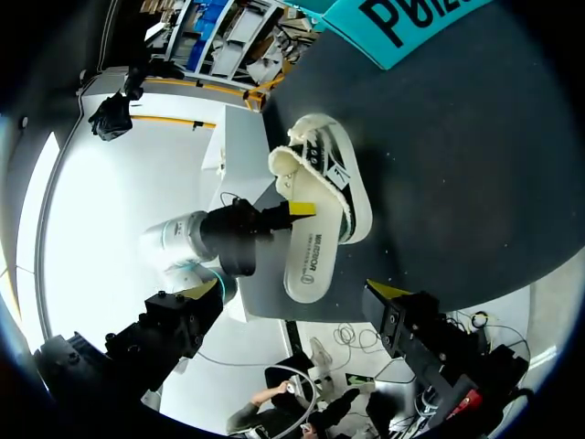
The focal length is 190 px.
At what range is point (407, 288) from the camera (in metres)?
0.224

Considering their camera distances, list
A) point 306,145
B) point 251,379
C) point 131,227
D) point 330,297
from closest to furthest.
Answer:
point 306,145, point 330,297, point 131,227, point 251,379

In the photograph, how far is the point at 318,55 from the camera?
36.8 cm

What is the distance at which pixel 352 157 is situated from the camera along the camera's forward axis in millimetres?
299

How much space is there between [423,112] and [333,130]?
0.514 ft

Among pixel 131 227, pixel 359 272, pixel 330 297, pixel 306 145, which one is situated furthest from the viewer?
pixel 131 227

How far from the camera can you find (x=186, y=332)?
0.065 meters

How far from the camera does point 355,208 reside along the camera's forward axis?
265mm

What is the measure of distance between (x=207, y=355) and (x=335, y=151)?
5.517ft

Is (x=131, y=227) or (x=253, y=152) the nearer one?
(x=253, y=152)

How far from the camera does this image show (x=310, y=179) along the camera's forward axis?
29.8 cm

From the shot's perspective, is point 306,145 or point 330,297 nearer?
point 306,145

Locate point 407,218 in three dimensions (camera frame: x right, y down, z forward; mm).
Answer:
(156, 1, 232)

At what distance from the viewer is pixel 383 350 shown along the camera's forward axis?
0.901m

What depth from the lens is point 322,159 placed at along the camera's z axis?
27.0cm

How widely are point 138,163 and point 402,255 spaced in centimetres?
197.9

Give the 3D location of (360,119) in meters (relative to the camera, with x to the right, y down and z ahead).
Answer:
(0.116, -0.171, 0.291)

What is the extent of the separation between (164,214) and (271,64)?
6.684 ft

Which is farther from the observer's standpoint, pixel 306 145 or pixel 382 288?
pixel 306 145

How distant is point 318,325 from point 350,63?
1630 millimetres

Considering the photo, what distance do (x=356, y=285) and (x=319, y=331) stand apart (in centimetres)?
137.2

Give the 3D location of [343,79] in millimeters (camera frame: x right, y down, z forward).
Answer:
(102, -285, 313)

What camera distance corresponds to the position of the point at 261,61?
5.733 ft
